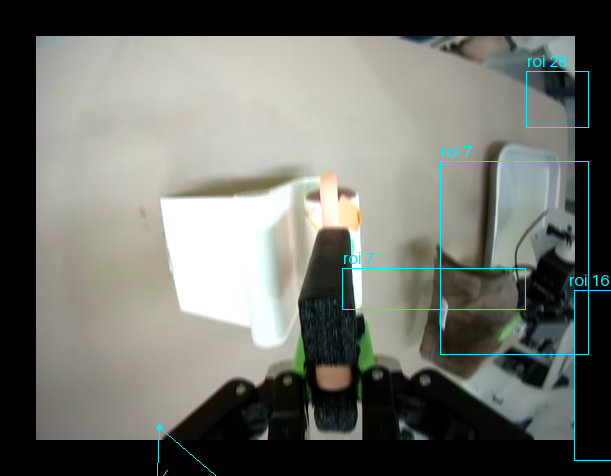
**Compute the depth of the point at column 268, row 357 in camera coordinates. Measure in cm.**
The point at column 268, row 357 lies at roughly 32.3 cm from the camera.

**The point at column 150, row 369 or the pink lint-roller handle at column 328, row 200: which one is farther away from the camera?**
As for the point at column 150, row 369 and the pink lint-roller handle at column 328, row 200, the farther away is the point at column 150, row 369.

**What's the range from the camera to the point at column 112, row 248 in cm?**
The estimated depth of the point at column 112, row 248 from the camera is 22.9 cm.

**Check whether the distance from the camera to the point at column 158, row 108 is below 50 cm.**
yes

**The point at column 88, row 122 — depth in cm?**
The distance between the camera and the point at column 88, row 122 comes out to 19.3 cm.

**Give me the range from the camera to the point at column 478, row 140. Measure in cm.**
The image puts the point at column 478, row 140 at a depth of 38.0 cm.

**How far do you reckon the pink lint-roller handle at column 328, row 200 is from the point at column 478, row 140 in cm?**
A straight line from the pink lint-roller handle at column 328, row 200 to the point at column 478, row 140 would be 33.5 cm long.

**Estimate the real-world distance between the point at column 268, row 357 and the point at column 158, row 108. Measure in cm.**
Measured point to point, the point at column 268, row 357 and the point at column 158, row 108 are 27.3 cm apart.

